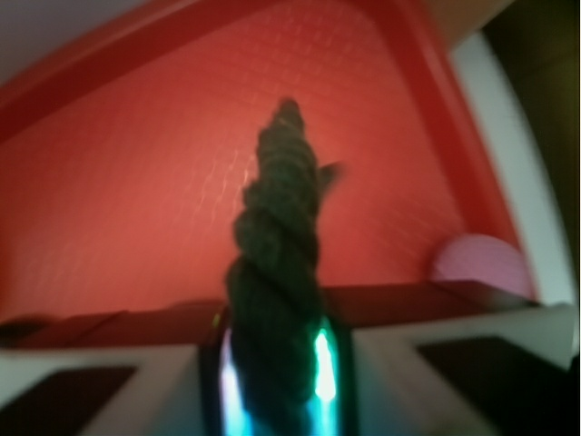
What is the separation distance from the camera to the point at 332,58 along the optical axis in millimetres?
146

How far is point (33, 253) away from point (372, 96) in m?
0.19

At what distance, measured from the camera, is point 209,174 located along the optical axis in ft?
0.49

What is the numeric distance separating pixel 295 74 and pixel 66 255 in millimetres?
148

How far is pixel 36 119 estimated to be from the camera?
14.4 centimetres

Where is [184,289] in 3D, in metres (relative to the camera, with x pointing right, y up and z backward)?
(-0.046, -0.034, -0.150)

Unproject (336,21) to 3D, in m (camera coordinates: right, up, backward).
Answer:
(0.030, 0.101, -0.146)

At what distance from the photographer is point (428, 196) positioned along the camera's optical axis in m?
0.15

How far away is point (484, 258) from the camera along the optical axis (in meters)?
0.13

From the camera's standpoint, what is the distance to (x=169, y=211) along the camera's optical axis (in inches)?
5.90

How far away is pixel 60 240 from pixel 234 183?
0.311 ft

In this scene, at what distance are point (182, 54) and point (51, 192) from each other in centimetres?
9.7

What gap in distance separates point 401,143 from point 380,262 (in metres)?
0.06

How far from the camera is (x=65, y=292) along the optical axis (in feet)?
0.49

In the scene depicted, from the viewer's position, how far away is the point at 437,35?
13.1 cm

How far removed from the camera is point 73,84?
142mm

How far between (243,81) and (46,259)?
0.448 feet

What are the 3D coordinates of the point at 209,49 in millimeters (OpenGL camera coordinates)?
(-33, 86, -146)
